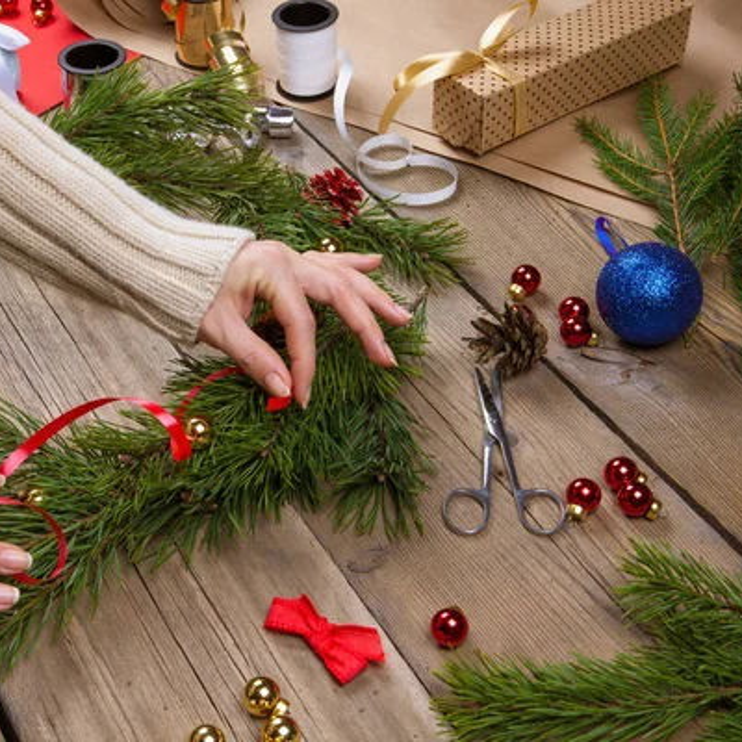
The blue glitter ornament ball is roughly 7 cm across.
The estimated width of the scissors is 6 cm.
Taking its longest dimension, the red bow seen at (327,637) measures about 7 cm.
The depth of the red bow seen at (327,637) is 101 cm.
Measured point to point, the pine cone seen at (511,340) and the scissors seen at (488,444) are 8 cm apart.
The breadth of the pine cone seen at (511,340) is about 4 cm.
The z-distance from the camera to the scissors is 109 cm.
